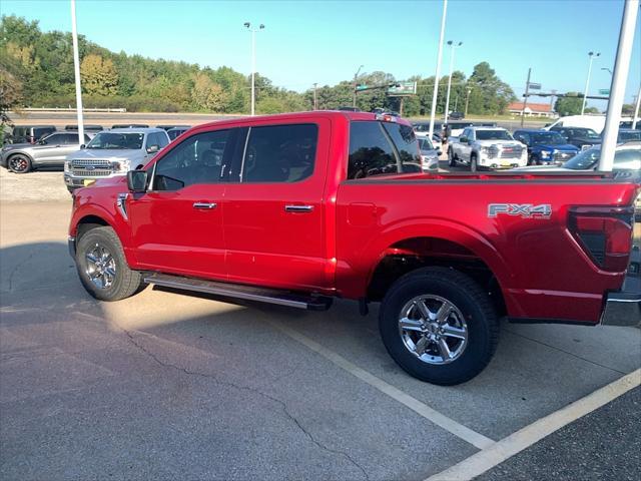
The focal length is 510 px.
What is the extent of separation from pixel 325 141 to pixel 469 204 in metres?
1.34

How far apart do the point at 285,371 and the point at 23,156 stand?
20714mm

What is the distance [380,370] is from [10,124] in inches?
673

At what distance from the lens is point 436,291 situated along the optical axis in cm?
371

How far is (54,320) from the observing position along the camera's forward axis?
17.1 ft

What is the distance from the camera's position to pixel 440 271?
12.5ft

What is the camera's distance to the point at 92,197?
5707 millimetres

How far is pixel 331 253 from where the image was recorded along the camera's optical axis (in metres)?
4.17

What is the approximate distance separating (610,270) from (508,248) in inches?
24.5

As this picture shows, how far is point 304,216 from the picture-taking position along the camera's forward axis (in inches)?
164

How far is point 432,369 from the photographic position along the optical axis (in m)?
3.85

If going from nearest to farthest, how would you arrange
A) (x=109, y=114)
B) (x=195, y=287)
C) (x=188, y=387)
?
(x=188, y=387) → (x=195, y=287) → (x=109, y=114)

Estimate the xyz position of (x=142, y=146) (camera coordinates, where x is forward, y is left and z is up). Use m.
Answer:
(14.14, 4.93, 2.60)

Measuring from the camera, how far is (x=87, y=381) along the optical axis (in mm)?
3891

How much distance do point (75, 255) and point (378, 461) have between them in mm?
4489

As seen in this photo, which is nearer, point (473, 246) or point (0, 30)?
point (473, 246)

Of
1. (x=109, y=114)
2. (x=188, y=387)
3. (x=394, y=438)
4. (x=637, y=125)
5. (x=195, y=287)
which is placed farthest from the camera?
(x=109, y=114)

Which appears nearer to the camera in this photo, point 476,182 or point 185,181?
point 476,182

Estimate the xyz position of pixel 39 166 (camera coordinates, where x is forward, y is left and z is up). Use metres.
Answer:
(21.14, 11.65, 3.05)

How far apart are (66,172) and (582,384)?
44.0 feet

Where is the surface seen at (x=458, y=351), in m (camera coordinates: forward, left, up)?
(3.75, -1.01, -0.81)

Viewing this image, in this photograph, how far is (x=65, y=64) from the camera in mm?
76750

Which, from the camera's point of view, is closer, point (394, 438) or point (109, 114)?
point (394, 438)
